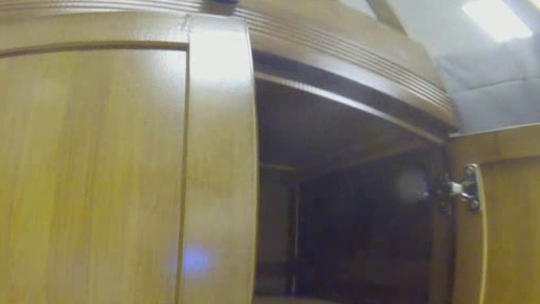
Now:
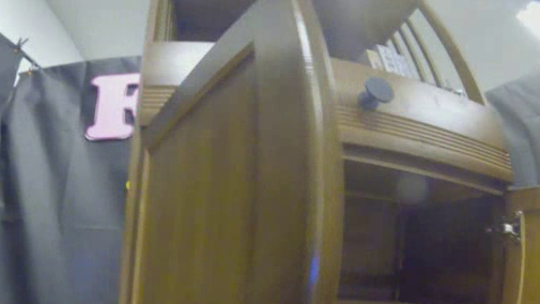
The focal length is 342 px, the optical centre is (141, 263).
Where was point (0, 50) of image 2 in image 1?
out of view
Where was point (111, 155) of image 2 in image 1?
out of view
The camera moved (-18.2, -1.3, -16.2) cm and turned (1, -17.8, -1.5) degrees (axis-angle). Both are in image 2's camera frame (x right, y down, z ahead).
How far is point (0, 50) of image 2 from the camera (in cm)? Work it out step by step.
Same point in image 1: out of view, so can't triangulate
Estimated depth: about 129.3 cm
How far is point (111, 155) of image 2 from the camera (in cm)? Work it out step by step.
Same point in image 1: out of view, so can't triangulate
Estimated depth: about 135.3 cm
